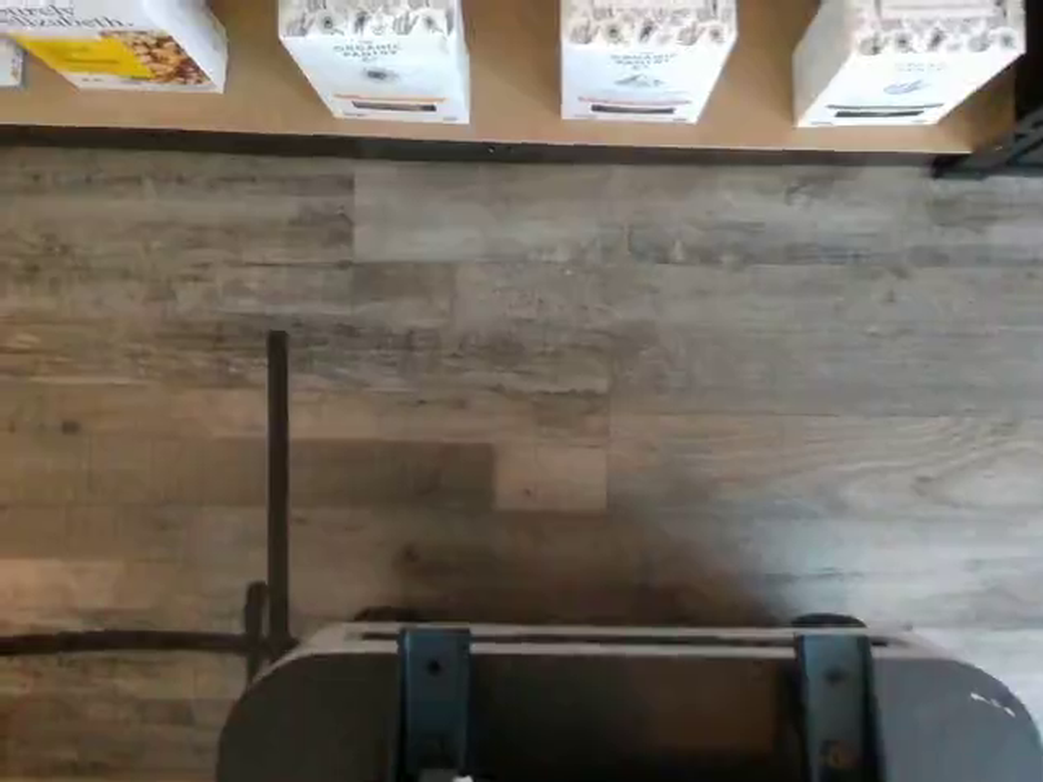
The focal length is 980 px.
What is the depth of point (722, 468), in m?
0.928
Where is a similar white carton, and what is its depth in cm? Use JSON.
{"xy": [642, 61], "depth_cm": 71.6}
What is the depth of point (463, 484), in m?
0.934
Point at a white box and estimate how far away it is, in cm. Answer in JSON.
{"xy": [874, 61], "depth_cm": 69.9}
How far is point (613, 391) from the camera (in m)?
0.933
